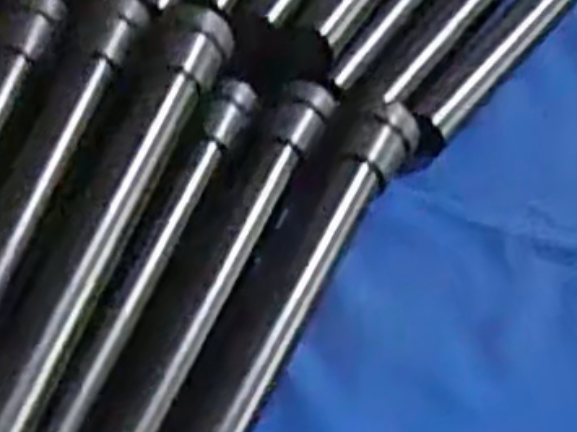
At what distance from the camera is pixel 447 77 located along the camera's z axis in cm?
52.8

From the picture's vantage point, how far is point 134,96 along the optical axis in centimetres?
46.1

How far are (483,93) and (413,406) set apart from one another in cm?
16.9

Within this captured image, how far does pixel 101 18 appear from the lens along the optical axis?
48.4 centimetres

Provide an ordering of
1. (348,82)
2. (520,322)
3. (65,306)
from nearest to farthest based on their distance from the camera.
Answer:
(65,306)
(520,322)
(348,82)

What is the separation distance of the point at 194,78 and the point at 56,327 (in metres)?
0.128

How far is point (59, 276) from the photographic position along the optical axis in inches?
16.41

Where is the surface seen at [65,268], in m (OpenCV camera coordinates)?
(-0.087, 0.021, 0.419)

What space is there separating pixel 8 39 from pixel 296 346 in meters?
0.186

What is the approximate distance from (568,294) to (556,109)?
0.108 m

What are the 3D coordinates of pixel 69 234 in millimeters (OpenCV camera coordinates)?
(-87, 7, 427)

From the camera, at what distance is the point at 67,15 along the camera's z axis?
0.486 metres

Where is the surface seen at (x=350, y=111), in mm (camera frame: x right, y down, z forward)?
(28, -47, 495)

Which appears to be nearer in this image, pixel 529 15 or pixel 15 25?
pixel 15 25

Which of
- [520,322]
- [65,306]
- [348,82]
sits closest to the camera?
[65,306]

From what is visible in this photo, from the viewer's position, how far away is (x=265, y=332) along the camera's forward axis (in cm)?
43.1

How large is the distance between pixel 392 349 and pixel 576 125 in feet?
0.516

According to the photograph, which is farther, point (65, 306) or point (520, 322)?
point (520, 322)

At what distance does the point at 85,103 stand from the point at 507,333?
20.3cm

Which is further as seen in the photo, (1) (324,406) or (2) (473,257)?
(2) (473,257)

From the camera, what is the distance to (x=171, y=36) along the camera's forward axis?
47.7 centimetres

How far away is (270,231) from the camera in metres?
0.458

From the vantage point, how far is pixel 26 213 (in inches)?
17.00
